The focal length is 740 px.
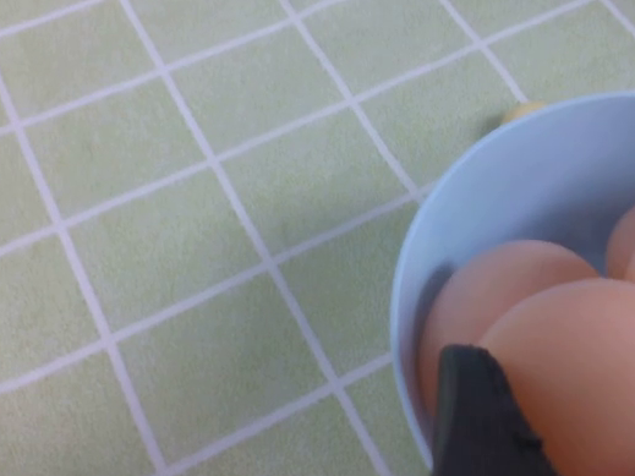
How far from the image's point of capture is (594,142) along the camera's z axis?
179 millimetres

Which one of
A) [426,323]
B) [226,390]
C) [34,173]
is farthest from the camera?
[34,173]

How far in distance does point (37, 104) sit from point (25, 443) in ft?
0.39

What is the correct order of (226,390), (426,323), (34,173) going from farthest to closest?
(34,173), (226,390), (426,323)

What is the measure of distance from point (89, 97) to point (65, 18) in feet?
0.13

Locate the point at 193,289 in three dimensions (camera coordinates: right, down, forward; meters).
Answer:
(-0.037, 0.015, 0.223)

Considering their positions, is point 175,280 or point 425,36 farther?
point 425,36

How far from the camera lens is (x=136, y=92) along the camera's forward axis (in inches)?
10.38

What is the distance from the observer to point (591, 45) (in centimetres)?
26.4

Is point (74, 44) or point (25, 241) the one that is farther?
point (74, 44)

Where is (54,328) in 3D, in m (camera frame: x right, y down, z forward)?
(-0.076, 0.026, 0.219)

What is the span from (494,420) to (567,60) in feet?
0.67

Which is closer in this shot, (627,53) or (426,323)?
(426,323)

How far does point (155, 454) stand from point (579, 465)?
12.7 cm

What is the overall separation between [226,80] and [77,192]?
6.5cm

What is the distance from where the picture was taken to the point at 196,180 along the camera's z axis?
0.24 meters

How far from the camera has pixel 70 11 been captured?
0.934 feet

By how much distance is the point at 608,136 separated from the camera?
0.18 m

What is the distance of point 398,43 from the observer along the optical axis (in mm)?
269

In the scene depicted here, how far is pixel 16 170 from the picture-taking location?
249 mm

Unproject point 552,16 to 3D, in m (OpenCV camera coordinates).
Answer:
(0.086, -0.081, 0.272)

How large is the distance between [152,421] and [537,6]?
0.649 feet

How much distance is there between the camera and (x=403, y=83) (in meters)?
0.26
